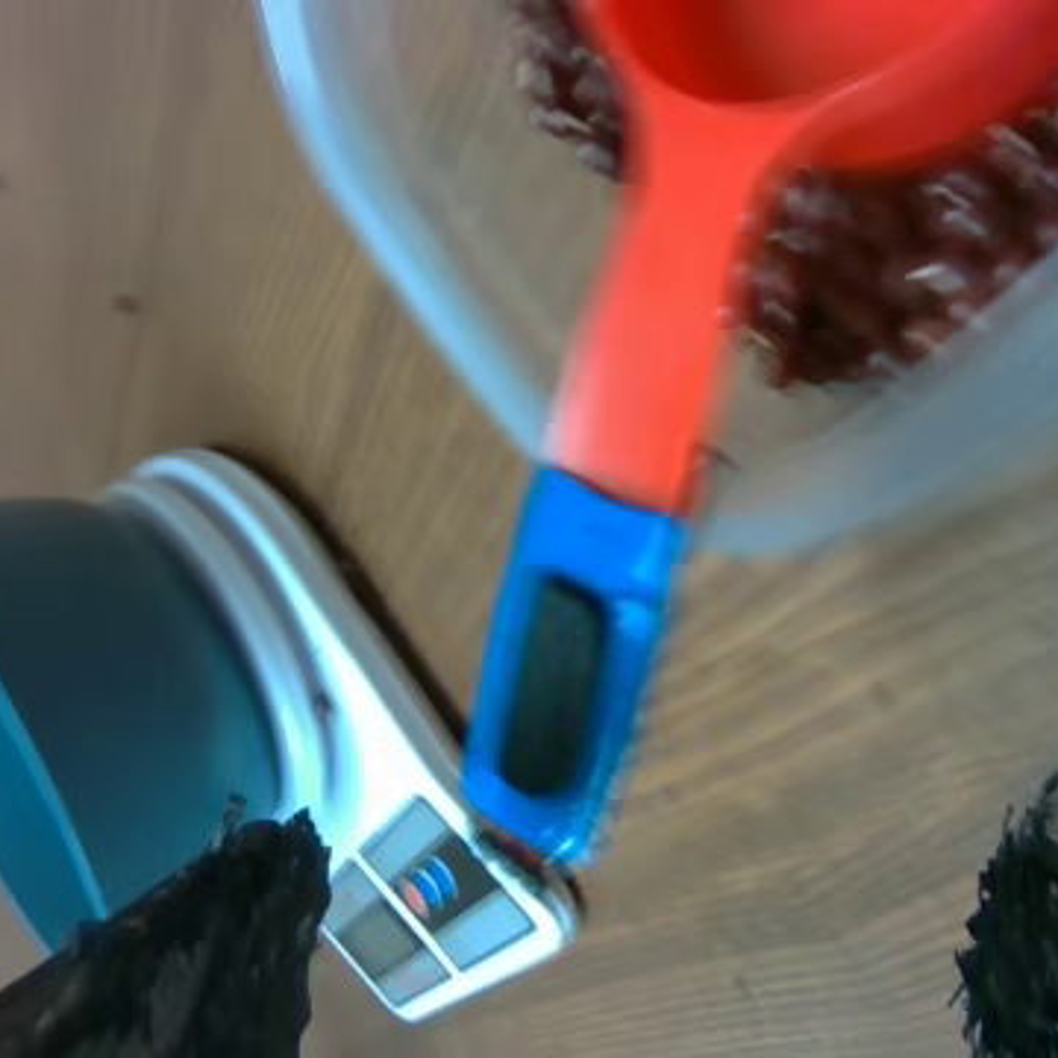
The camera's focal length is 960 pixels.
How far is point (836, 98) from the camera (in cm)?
9.5
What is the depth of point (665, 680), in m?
0.236
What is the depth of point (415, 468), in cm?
27.3
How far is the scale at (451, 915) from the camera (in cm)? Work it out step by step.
Actual span: about 20.9 cm
Edges: (130, 471), (496, 983)
Apparent span = sqrt((496 - 130)^2 + (983 - 471)^2) = 629 px
Distance = focal length * actual span / apparent span = 960 * 20.9 / 629 = 31.9 cm
